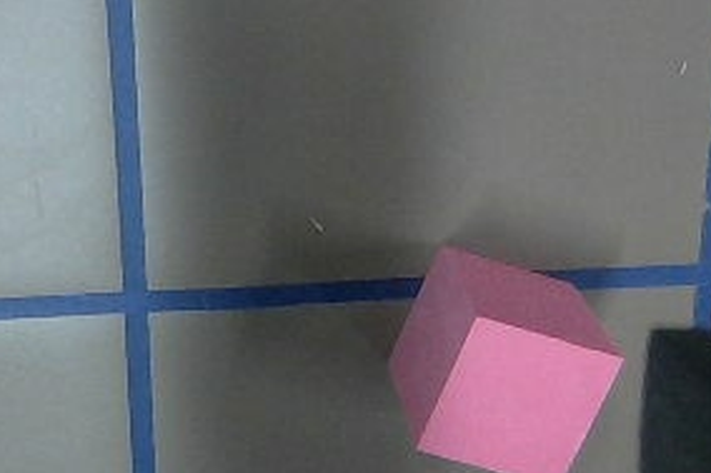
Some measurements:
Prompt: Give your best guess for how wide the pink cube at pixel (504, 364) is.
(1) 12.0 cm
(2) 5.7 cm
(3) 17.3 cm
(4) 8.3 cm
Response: (4)

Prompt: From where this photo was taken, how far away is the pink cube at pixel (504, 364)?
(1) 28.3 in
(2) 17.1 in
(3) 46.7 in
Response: (2)

